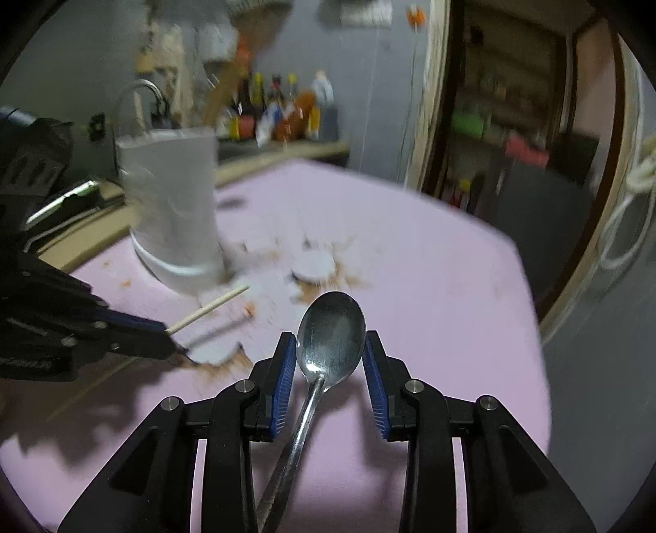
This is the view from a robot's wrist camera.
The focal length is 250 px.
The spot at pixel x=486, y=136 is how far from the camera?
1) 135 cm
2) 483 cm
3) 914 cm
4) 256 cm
1
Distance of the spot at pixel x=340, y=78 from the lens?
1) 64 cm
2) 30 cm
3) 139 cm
1
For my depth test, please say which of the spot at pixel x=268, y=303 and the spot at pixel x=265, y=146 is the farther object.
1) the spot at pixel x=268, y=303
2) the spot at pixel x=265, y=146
2
